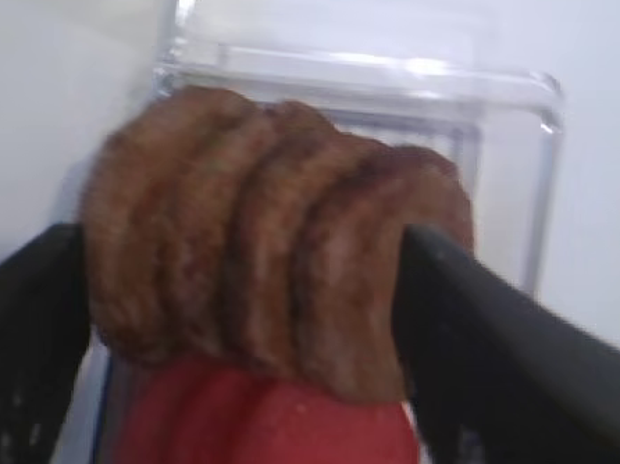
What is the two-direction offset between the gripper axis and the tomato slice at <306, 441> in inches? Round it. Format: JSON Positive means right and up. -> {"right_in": 1, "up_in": -5}
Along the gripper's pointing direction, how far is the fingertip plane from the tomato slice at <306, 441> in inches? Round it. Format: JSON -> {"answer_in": 3}
